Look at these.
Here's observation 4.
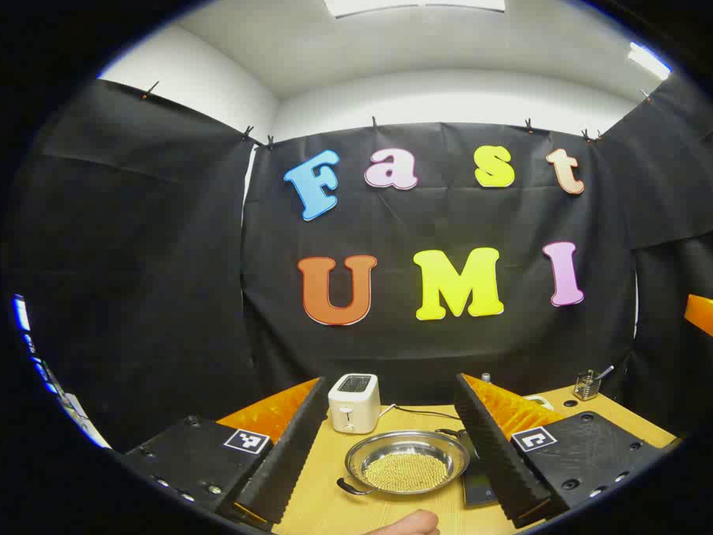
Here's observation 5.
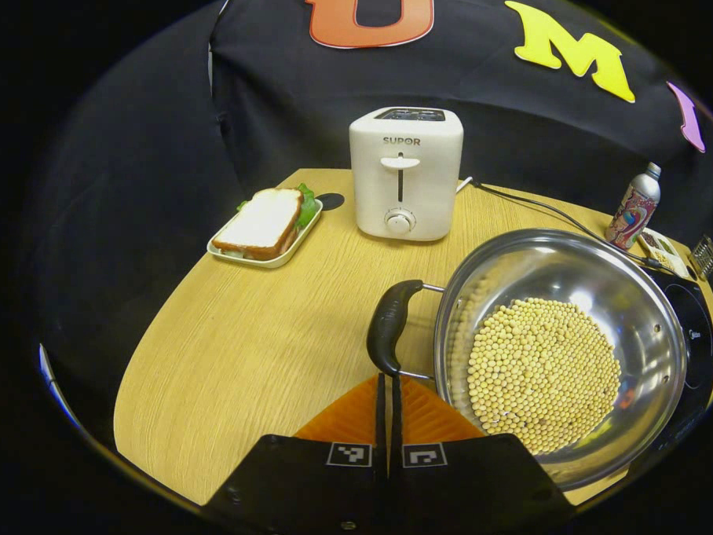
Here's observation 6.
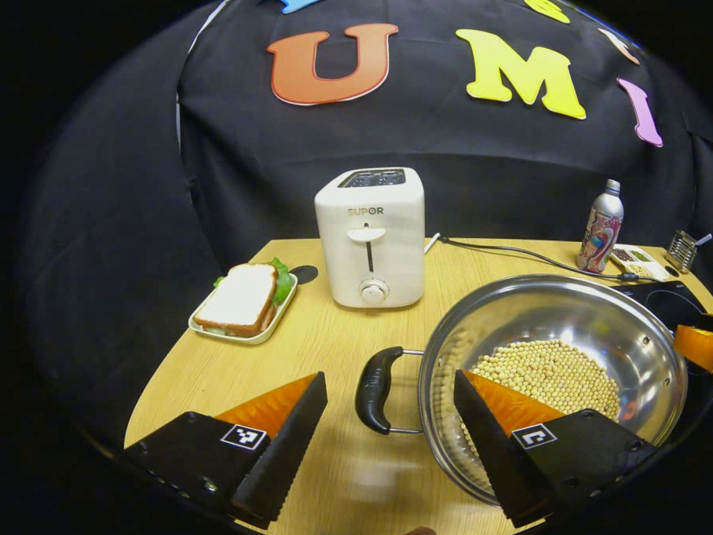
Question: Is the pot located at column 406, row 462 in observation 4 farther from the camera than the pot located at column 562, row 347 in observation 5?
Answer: yes

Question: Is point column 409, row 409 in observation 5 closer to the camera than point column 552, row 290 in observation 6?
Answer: yes

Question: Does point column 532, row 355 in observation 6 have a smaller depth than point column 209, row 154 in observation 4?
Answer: yes

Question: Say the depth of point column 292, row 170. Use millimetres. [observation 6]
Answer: 509 millimetres

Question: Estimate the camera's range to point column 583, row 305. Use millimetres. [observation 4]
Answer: 693 millimetres

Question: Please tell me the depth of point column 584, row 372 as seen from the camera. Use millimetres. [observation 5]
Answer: 138 millimetres

